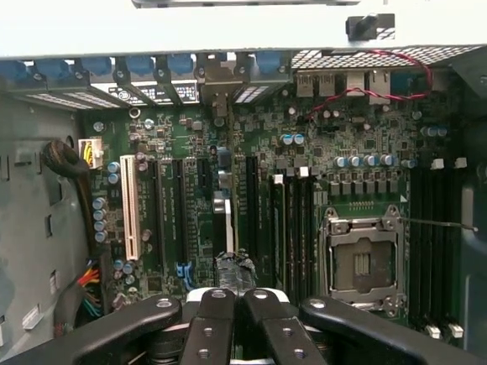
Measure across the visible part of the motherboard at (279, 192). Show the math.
True span: about 31.0 cm
Edge pixels: (91, 178), (449, 206)
Span in the image = sqrt((449 - 91)^2 + (206 - 178)^2) = 359 px
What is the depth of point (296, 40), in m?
0.126
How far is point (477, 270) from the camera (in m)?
0.278
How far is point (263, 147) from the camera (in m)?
0.280
